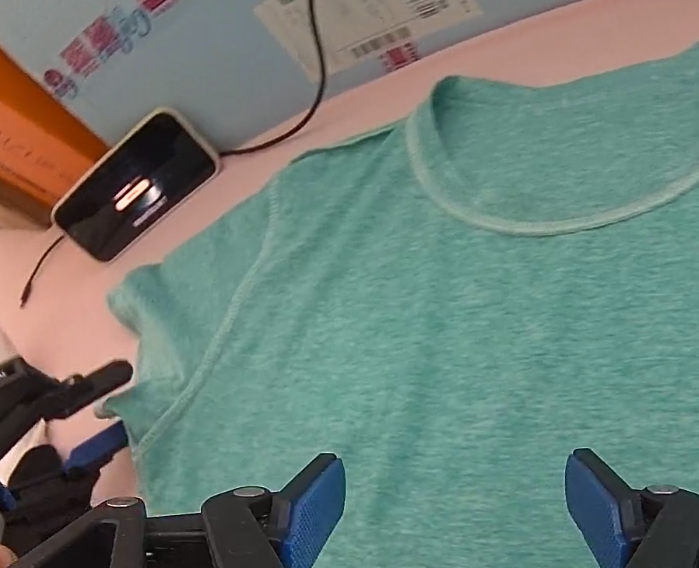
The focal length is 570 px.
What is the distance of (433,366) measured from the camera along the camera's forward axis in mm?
242

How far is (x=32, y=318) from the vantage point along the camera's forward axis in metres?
0.55

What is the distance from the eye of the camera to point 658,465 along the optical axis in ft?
0.56

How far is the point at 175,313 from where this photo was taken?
1.211 feet

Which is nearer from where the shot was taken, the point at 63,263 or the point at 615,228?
the point at 615,228

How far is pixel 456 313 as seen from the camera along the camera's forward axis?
0.25 m

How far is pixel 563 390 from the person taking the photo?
20.4cm

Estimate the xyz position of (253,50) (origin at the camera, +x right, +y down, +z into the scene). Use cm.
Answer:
(-7.0, -15.7, 37.2)

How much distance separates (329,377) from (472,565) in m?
0.11

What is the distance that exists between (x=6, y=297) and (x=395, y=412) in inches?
24.05

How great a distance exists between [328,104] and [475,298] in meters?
0.21

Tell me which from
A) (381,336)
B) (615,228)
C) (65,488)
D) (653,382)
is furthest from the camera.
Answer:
(65,488)

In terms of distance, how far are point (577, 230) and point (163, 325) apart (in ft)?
0.83

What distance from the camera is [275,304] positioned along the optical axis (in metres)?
0.31

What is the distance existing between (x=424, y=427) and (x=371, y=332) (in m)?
0.06

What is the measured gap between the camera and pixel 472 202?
0.28 meters

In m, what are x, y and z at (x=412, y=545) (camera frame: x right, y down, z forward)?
(0.021, 0.099, 0.206)

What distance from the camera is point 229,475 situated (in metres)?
0.27

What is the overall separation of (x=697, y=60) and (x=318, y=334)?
0.24 meters

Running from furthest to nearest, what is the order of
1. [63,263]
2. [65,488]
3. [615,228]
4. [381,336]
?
[63,263] > [65,488] > [381,336] > [615,228]

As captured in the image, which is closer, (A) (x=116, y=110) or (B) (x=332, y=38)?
(B) (x=332, y=38)

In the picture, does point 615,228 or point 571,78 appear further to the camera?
point 571,78

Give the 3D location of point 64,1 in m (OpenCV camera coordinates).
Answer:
(-0.203, -0.192, 0.332)
